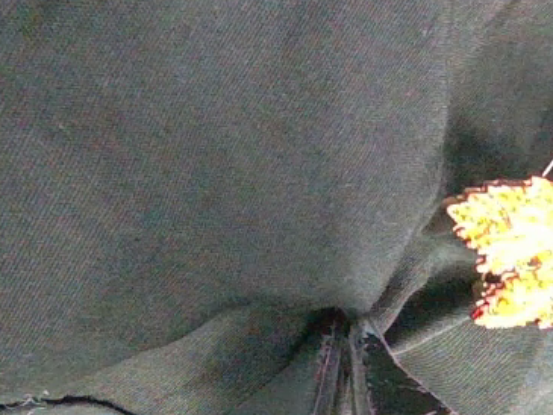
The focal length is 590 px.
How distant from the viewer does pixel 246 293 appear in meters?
0.12

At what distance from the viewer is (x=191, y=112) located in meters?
0.10

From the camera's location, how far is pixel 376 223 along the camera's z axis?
0.11 m

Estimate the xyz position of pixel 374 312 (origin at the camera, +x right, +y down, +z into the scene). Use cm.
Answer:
(2.3, 2.4, 13.4)

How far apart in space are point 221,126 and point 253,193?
1.3cm

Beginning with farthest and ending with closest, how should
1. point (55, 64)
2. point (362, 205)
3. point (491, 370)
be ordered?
point (491, 370), point (362, 205), point (55, 64)

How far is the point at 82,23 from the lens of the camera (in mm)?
88

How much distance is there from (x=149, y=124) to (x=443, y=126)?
0.05m

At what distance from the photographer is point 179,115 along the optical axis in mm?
99

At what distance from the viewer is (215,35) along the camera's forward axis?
95 millimetres

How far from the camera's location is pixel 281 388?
9.4 cm

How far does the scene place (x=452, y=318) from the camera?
14.2 centimetres

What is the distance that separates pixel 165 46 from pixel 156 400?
0.08 m

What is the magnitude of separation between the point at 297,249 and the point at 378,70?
0.118 feet

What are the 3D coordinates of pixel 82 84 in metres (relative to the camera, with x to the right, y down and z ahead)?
(-0.028, -0.018, 0.091)

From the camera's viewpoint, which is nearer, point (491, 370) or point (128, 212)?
point (128, 212)

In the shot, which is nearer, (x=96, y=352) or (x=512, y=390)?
(x=96, y=352)

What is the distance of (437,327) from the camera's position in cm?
14.2

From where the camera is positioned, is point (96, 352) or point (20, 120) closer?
point (20, 120)

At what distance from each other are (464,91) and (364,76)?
26 millimetres

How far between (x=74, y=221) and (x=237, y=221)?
1.06 inches

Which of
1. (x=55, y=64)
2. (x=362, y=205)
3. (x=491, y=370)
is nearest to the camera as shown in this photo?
(x=55, y=64)

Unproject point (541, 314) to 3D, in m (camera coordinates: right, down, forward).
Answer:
(0.053, 0.021, 0.112)
